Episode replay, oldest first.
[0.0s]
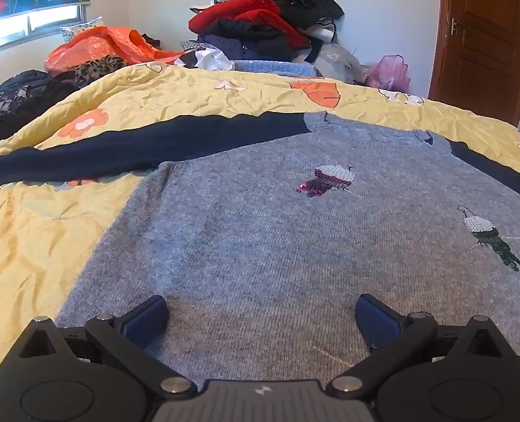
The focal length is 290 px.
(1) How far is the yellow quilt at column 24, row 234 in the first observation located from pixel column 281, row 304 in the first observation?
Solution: ~21.3 centimeters
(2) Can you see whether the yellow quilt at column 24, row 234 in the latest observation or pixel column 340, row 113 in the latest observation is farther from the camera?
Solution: Pixel column 340, row 113 in the latest observation
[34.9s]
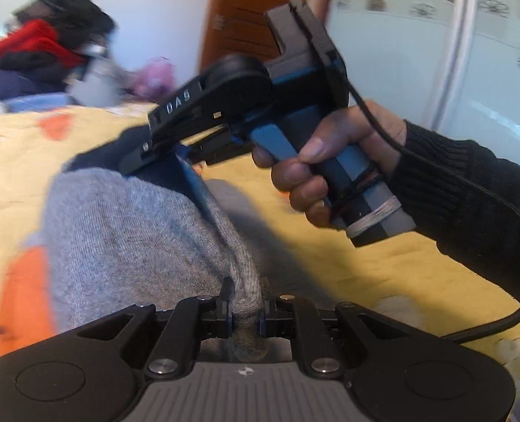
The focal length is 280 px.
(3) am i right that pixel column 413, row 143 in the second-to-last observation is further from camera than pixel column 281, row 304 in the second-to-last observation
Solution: Yes
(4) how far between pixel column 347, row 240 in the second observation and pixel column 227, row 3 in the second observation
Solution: ~236.9 centimeters
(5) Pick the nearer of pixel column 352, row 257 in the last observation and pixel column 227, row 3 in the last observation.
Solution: Pixel column 352, row 257 in the last observation
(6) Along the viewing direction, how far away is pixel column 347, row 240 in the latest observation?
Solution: ~34.3 centimeters
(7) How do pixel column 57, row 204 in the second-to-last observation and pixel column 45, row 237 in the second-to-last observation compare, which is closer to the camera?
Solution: Pixel column 45, row 237 in the second-to-last observation
